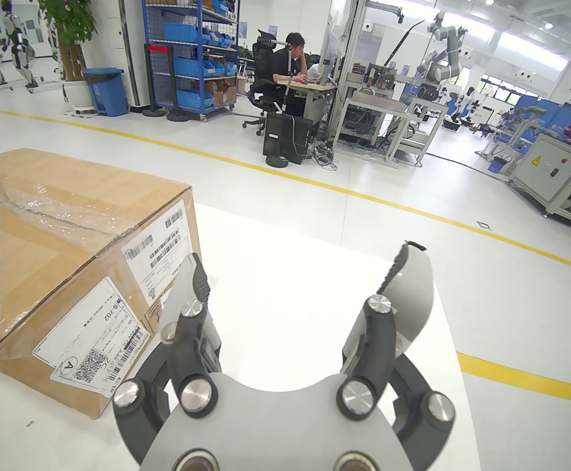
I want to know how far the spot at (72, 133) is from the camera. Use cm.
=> 225.3 centimeters
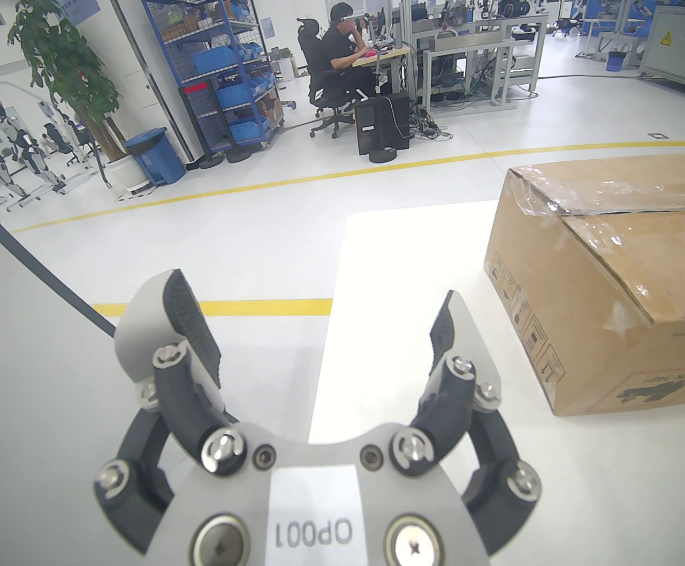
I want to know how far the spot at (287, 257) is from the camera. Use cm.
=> 156.5 centimeters
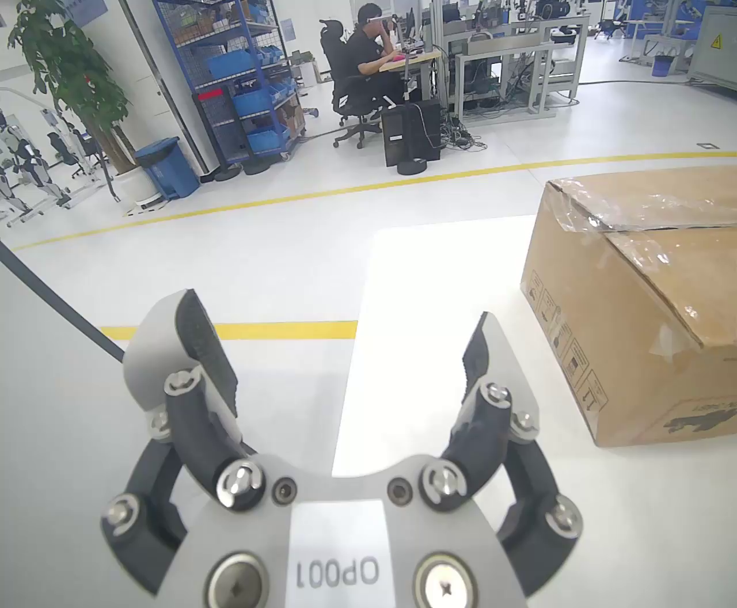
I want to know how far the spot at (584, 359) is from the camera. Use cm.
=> 26.2 centimeters
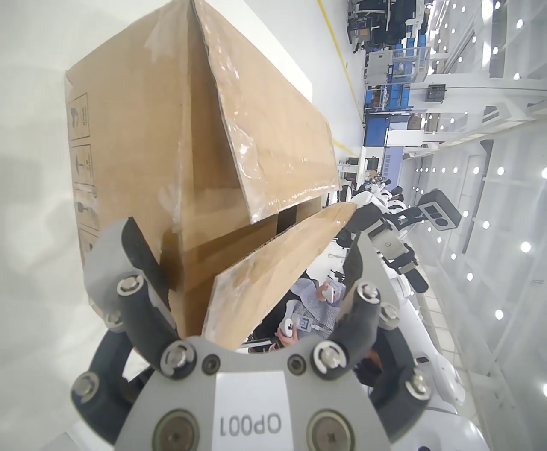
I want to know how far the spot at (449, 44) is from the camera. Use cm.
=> 491.2 centimeters
